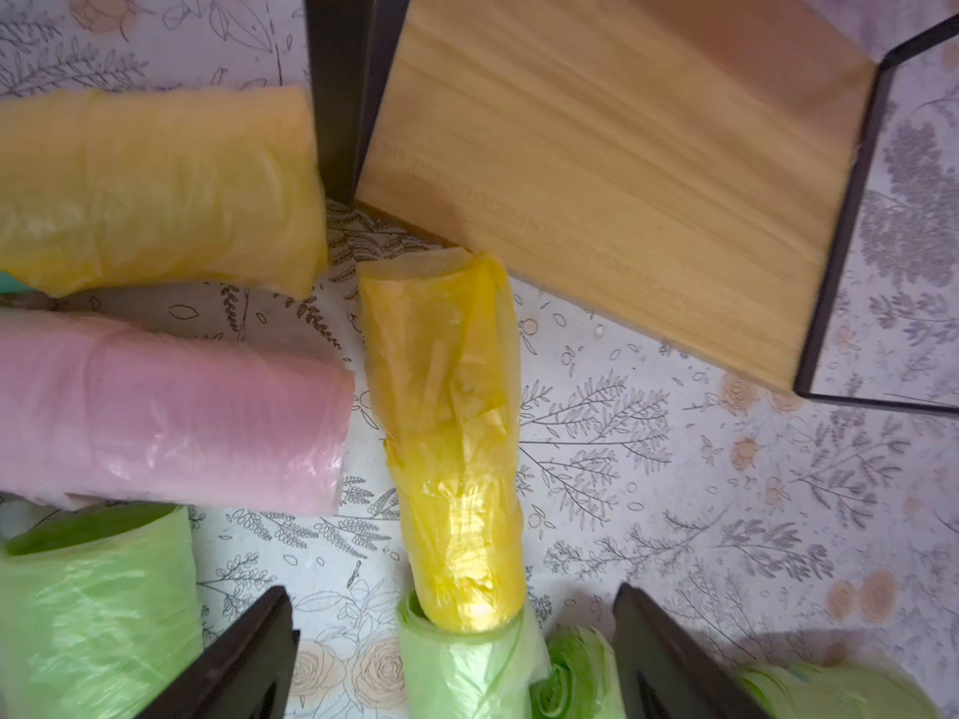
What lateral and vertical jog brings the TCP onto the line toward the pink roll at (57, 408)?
Left by 0.121 meters; up by 0.025 meters.
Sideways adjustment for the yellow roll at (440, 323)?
Left by 0.007 meters.
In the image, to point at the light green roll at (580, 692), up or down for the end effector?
Down.
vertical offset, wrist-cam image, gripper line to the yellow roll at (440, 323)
Up by 0.039 meters.
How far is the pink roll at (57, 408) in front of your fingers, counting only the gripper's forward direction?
0.041 meters.
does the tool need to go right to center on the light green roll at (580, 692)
Yes.
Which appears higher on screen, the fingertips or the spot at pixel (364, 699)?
The fingertips.
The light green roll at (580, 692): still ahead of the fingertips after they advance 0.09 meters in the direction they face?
No.
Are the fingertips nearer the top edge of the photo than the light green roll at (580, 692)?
Yes.
